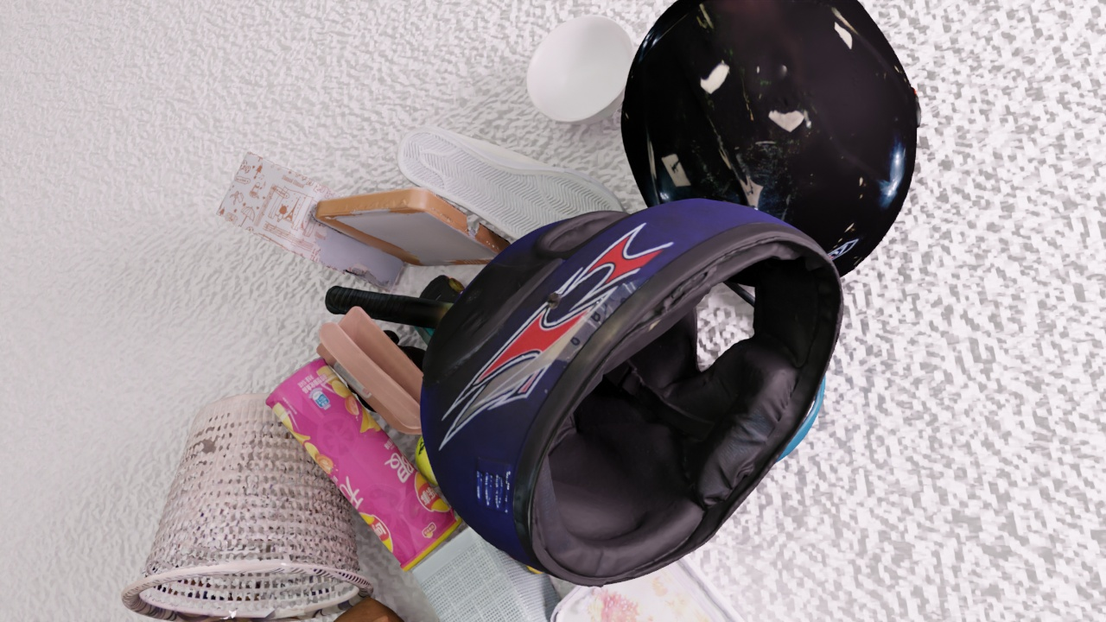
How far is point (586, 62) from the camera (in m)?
0.797
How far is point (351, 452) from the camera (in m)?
0.726
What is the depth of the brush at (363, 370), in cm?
77.9
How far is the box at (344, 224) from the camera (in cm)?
83.6
